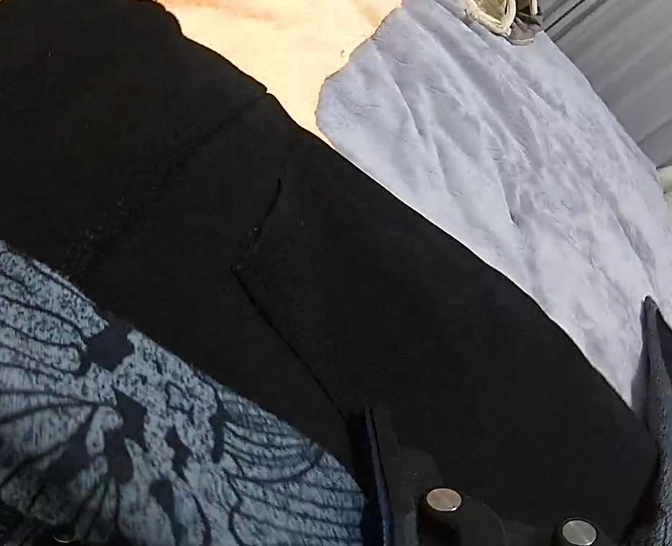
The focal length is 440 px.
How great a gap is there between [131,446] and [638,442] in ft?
0.858

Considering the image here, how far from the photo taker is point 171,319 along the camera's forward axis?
3.67 inches

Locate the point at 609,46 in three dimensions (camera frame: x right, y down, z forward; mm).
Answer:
(1120, -946, 1392)

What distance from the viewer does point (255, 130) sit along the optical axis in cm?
13.7

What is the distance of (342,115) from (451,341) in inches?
5.97

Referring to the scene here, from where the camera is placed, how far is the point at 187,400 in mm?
75

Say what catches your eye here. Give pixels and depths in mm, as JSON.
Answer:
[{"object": "black pants", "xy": [194, 185], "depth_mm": 112}, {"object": "lilac blanket", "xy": [502, 156], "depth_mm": 362}]

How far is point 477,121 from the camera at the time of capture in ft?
1.178

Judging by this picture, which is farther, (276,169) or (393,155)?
(393,155)

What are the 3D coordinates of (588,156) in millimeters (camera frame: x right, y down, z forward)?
(362, -172, 548)

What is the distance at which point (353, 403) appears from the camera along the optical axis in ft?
0.385

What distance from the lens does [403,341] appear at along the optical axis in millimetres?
142

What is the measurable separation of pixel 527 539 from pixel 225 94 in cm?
14.6

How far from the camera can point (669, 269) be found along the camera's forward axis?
68.3 centimetres

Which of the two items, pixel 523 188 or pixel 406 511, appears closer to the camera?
pixel 406 511

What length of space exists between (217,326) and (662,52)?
2049mm

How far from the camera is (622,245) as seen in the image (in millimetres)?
479

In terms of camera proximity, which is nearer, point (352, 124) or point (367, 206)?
point (367, 206)
